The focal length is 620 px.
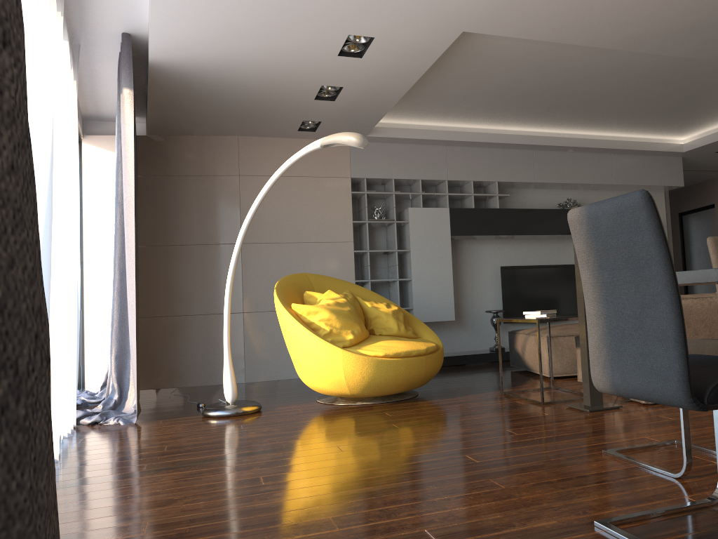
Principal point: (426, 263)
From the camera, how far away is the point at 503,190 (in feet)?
25.4

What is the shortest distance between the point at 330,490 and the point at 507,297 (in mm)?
5309

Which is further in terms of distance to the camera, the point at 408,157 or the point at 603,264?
the point at 408,157

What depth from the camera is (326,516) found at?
6.81 ft

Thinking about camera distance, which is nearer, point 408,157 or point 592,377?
point 592,377

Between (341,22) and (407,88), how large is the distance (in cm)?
132

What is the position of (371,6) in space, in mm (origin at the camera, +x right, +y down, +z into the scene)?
(-330, -1549, 3724)

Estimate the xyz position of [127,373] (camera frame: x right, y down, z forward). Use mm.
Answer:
(-2154, 789, 4443)

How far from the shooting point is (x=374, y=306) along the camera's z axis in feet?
16.8

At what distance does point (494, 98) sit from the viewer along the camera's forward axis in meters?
6.10

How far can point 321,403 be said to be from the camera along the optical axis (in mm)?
4553

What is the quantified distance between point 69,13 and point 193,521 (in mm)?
3498

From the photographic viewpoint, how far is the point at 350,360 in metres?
4.12

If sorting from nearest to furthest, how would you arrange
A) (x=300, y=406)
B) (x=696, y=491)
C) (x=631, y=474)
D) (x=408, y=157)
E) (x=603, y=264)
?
1. (x=603, y=264)
2. (x=696, y=491)
3. (x=631, y=474)
4. (x=300, y=406)
5. (x=408, y=157)

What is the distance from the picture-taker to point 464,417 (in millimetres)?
3752

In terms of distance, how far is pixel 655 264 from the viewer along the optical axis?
1.58 meters

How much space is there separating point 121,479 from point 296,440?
0.89 metres

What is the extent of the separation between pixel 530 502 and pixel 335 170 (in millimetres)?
5028

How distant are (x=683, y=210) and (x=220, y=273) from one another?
8.11 metres

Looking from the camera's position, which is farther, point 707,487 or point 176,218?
point 176,218

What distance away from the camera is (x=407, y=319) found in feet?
17.8

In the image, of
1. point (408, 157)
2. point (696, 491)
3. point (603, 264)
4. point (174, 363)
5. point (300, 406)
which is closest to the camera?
point (603, 264)

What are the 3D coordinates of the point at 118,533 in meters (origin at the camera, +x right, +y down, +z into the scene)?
(-1.01, 0.88, 2.02)
